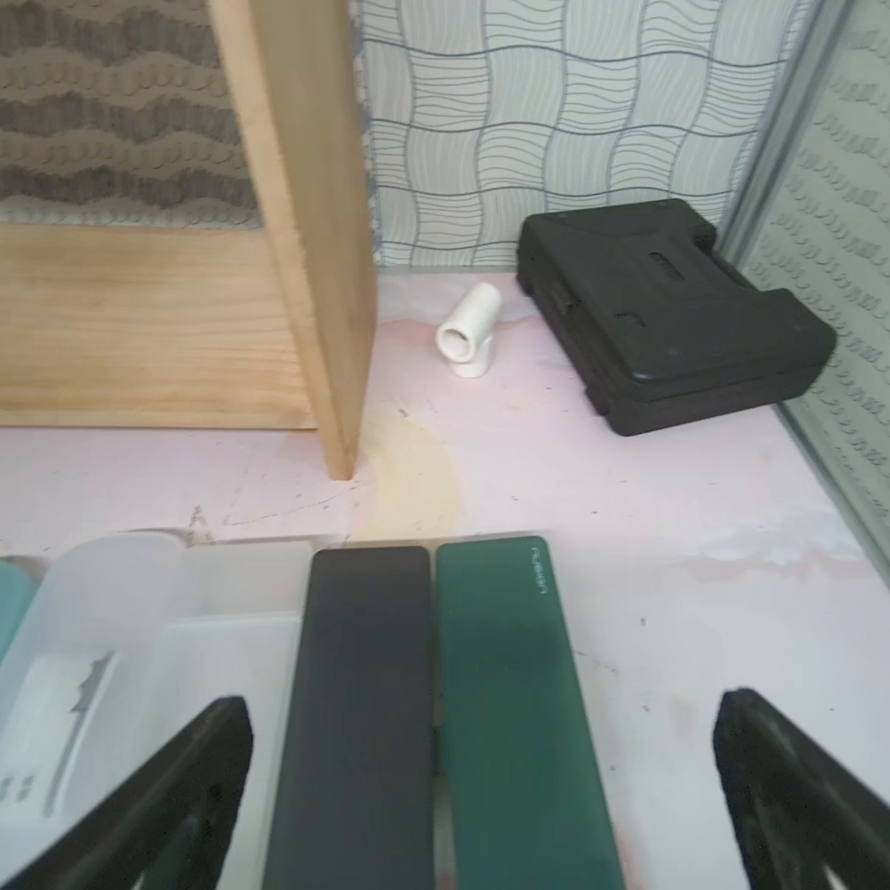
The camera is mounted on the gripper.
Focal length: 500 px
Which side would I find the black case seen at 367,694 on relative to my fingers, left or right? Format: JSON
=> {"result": "left"}
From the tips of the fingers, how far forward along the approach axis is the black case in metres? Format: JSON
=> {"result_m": 0.100}
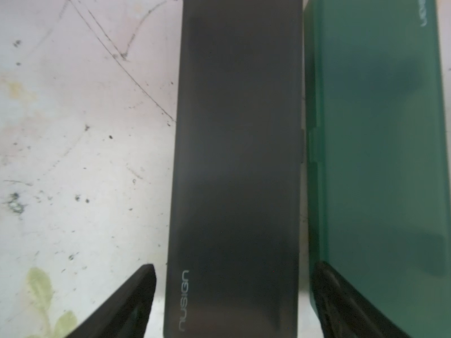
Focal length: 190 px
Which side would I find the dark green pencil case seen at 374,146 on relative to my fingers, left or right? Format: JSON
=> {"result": "right"}
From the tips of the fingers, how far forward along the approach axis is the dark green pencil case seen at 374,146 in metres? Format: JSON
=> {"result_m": 0.034}
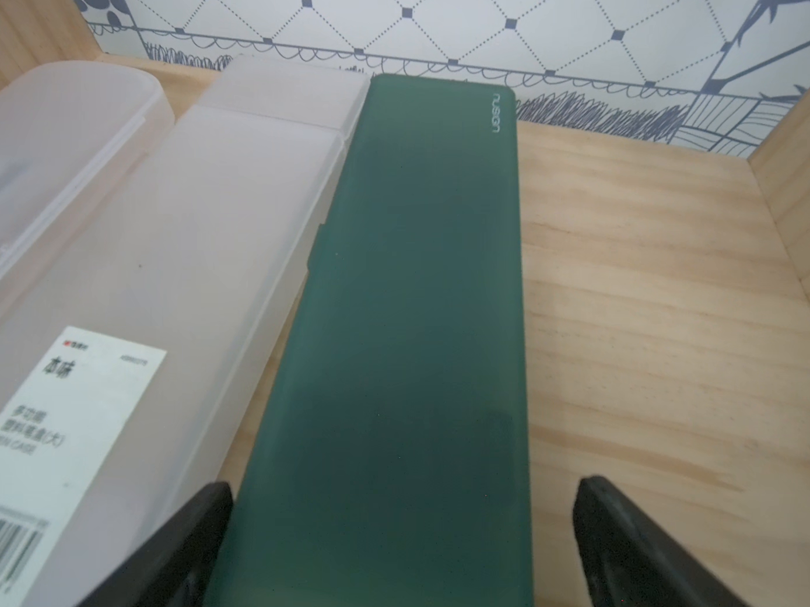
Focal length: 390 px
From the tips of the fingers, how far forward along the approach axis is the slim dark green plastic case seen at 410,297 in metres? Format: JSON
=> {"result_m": 0.040}
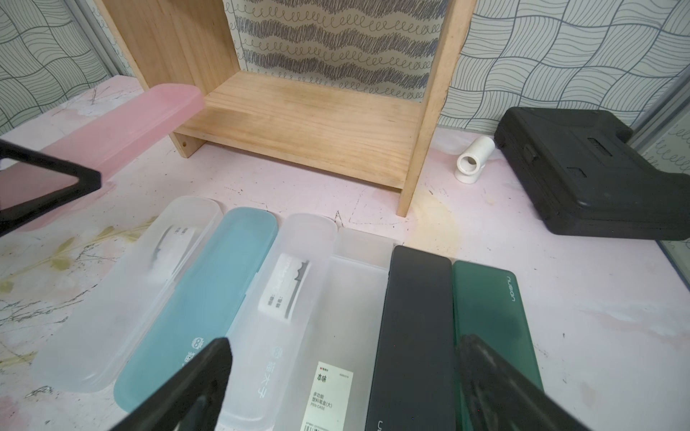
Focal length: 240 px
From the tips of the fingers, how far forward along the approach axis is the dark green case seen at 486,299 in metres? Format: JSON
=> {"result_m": 0.131}
